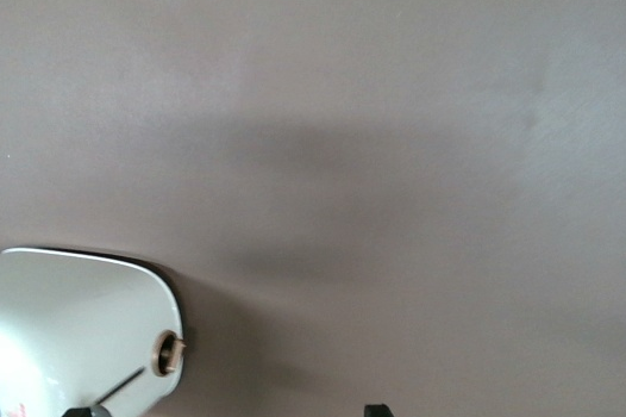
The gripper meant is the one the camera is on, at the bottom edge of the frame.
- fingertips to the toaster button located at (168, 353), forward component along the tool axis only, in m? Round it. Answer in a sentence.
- Only counting the approach direction, the toaster button located at (168, 353) is forward of the fingertip plane by 0.23 m.
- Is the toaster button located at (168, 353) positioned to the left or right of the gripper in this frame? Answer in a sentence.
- With the gripper as reference, the toaster button located at (168, 353) sits to the left.
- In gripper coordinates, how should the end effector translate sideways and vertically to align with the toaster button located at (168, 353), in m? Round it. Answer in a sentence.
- The in-plane displacement from the gripper axis to the toaster button located at (168, 353) amounts to 0.07 m left and 0.07 m down.
